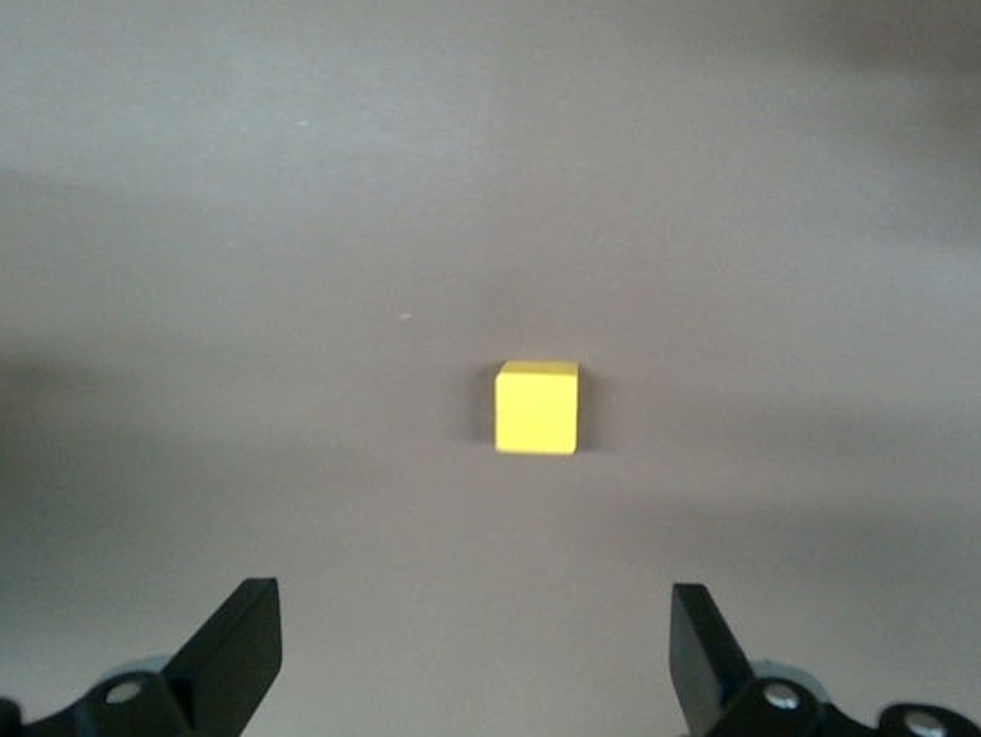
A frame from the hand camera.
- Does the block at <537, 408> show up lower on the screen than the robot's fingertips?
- No.
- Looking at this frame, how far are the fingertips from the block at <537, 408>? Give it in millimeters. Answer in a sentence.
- From the fingertips, the distance to the block at <537, 408> comes to 259 mm.
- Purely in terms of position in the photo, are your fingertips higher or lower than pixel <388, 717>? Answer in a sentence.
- The fingertips are higher in the photo.
